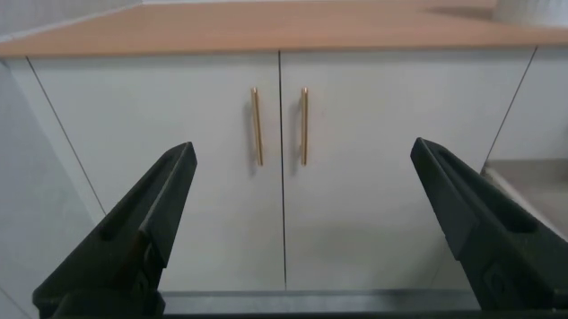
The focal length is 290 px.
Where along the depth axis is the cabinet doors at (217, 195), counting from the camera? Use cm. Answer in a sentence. From where the picture was taken, the cabinet doors at (217, 195) is about 61.2 cm away.
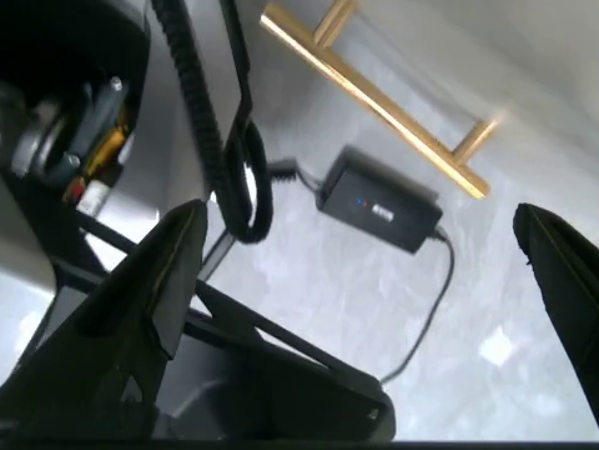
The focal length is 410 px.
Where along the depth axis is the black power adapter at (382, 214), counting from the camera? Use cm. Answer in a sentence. From where the picture was taken, the black power adapter at (382, 214) is about 79.3 cm away.
